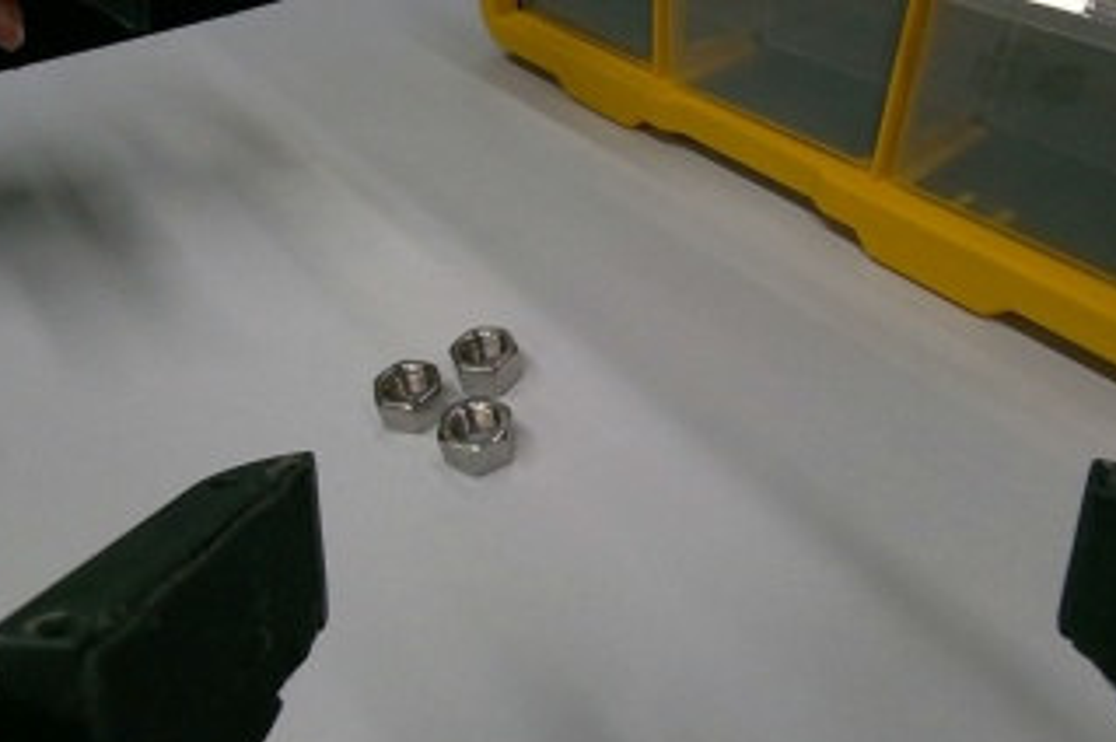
the smaller hex nut @ [407, 386] real width	2.1 centimetres
the shiny steel hex nut @ [474, 432] real width	2.2 centimetres
